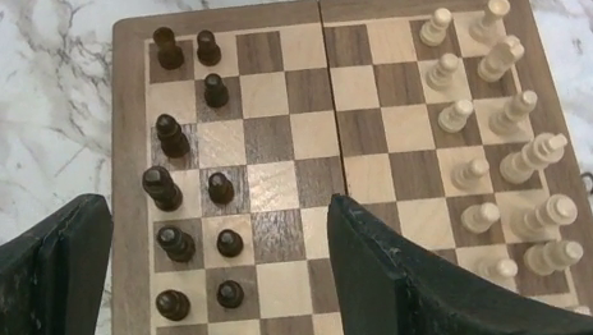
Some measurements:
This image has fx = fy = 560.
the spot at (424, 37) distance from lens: 37.1 centimetres.
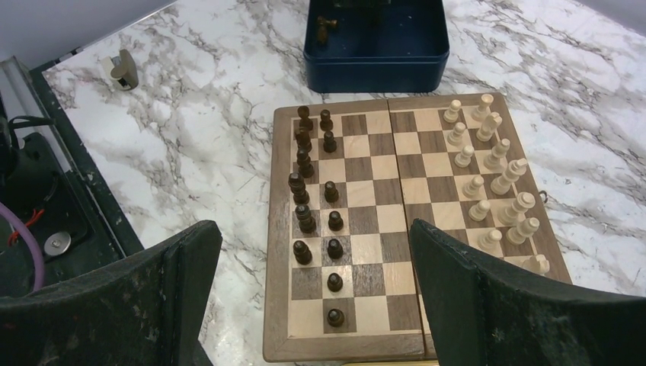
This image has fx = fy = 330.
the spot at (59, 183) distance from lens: 41.3 centimetres.
